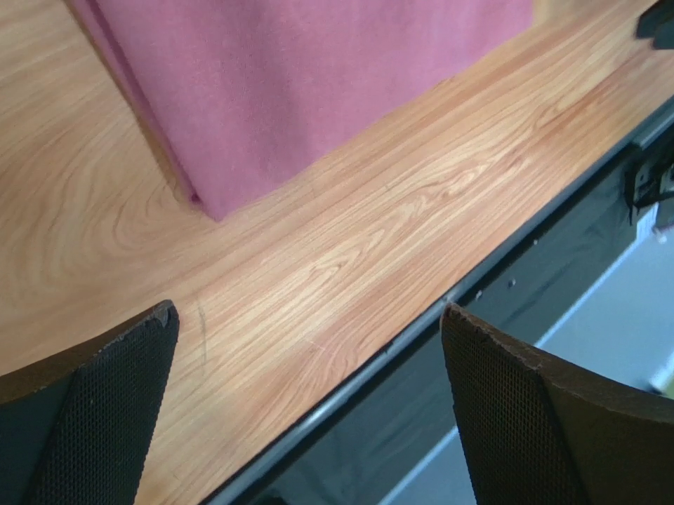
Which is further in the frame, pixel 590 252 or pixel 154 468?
pixel 590 252

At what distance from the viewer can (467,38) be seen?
0.827ft

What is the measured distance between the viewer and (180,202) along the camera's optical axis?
0.191 metres

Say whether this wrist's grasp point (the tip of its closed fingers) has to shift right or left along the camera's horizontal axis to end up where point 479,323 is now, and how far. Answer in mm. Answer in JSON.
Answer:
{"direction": "right", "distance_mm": 48}

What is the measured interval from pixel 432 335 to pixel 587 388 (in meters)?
0.264

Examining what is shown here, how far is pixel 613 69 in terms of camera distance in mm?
364

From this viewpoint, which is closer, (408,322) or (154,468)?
(154,468)

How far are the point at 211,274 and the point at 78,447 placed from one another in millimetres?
132

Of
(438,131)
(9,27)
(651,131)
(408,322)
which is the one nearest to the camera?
(9,27)

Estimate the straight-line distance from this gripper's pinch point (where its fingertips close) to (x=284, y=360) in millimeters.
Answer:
120

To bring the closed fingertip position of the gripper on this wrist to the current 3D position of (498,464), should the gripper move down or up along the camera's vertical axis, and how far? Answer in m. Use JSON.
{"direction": "down", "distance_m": 0.028}

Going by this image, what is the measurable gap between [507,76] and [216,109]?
7.67 inches

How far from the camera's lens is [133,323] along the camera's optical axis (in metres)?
0.117

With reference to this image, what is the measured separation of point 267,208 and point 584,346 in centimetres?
45.5

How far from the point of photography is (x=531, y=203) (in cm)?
36.1

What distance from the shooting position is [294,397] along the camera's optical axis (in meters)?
0.276

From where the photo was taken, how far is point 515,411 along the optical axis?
3.78 inches

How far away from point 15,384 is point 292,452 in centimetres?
24.8

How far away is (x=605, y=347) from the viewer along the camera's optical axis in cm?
56.7

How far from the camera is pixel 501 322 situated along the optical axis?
393 mm

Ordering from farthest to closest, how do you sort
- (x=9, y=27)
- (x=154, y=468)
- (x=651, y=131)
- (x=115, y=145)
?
(x=651, y=131) → (x=154, y=468) → (x=115, y=145) → (x=9, y=27)

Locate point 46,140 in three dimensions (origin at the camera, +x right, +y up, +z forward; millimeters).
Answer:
(-102, 39, 153)

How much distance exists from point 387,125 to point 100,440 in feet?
0.663

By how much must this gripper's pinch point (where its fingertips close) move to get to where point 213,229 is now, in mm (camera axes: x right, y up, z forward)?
(-46, 31, 56)

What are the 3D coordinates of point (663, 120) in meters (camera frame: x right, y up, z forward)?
(0.310, 0.125, 0.450)

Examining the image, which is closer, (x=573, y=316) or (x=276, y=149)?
(x=276, y=149)

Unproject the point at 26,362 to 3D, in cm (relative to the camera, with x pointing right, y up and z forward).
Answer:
(-12.5, -4.4, 17.4)
